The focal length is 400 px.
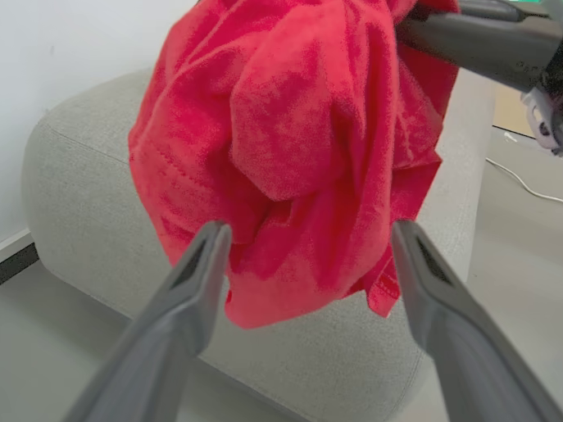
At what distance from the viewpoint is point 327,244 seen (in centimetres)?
14.2

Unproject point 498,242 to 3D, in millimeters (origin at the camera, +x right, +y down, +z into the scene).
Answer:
(550, 79, 984)

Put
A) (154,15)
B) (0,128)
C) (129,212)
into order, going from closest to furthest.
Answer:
(129,212) < (0,128) < (154,15)

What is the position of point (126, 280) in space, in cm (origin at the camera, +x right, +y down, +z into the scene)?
(-18.9, 8.6, 50.2)

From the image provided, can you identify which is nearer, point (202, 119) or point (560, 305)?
point (202, 119)

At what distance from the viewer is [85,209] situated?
482mm

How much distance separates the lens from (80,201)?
0.48 meters

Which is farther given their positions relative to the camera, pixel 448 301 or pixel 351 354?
pixel 351 354

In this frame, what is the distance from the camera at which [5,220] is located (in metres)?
0.65

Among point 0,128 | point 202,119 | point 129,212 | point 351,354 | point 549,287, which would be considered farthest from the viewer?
point 549,287

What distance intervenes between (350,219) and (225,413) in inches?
21.01

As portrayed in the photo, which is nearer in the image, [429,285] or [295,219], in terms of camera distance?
[429,285]

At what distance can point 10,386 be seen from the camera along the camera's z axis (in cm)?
57.2

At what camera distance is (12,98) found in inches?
23.03

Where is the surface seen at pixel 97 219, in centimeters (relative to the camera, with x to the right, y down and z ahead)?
(-21.4, 0.9, 47.8)

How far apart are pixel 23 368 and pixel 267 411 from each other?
0.36m

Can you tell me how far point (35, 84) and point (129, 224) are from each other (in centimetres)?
32.3

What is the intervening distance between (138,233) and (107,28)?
426 millimetres

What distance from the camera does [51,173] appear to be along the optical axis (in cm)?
50.0

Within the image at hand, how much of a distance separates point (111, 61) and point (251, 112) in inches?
27.73

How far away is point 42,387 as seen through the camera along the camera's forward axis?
0.58 m

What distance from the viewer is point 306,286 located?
0.483 feet

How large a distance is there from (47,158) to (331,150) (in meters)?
0.49
